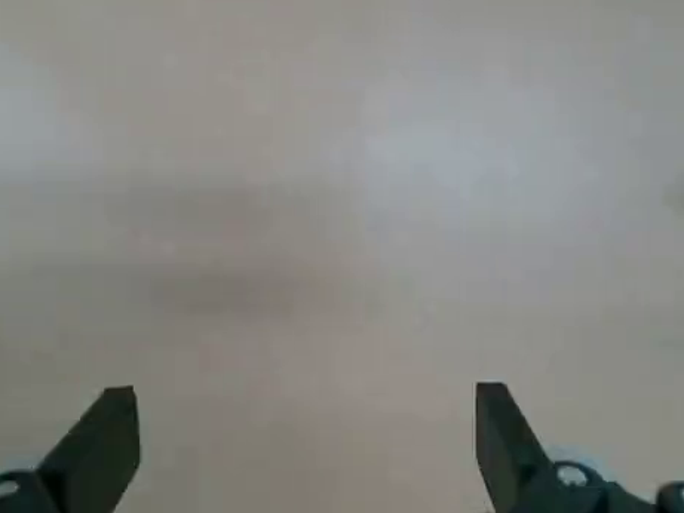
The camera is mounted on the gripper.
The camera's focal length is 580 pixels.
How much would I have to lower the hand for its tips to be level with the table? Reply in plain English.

The tool tip's height over the table is 34 cm.

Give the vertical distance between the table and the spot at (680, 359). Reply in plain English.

The spot at (680, 359) is 0 cm above the table.

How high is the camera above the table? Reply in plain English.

The lens's height over the table is 49 cm.

